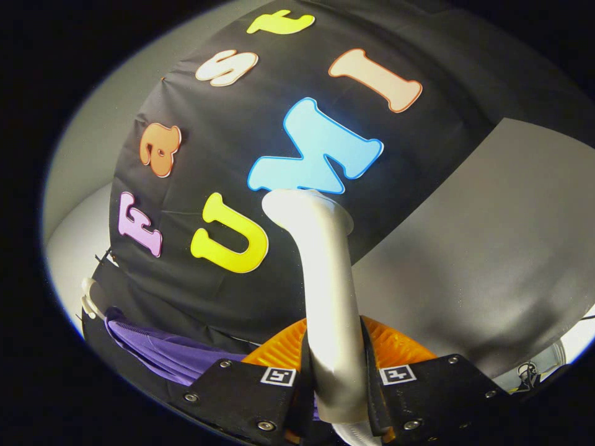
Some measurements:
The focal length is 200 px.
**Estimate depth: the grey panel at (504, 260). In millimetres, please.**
Roughly 119 mm from the viewpoint.

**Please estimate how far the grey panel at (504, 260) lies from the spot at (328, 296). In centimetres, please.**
About 18.5 cm, straight-line.

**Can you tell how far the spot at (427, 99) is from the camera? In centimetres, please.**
Close to 41.0 cm.

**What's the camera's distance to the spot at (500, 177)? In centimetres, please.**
I'd estimate 15.2 cm.

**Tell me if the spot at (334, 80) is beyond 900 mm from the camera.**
no

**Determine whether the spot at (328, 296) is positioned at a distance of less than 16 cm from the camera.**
yes

